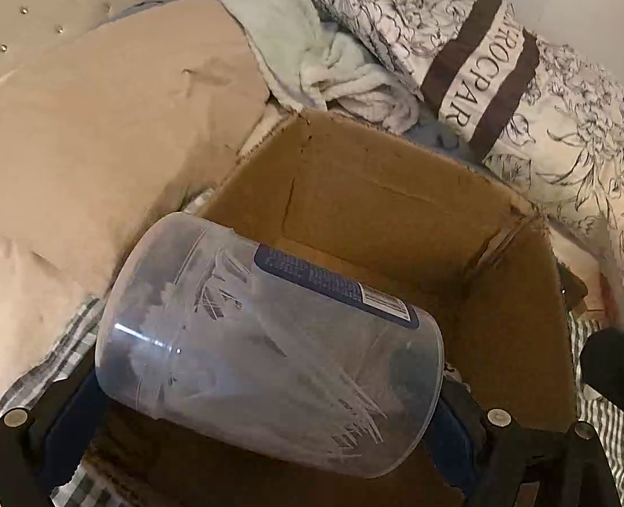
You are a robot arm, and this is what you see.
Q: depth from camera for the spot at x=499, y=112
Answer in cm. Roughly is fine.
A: 40 centimeters or so.
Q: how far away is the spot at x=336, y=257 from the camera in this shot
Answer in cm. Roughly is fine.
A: Approximately 35 centimeters.
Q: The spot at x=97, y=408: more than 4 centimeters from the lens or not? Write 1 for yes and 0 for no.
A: 1
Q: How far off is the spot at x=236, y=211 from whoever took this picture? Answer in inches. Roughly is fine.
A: Close to 8 inches.
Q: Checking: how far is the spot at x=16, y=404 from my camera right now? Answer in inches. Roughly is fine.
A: I'd estimate 7 inches.
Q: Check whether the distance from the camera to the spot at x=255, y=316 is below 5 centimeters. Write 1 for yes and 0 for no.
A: 0
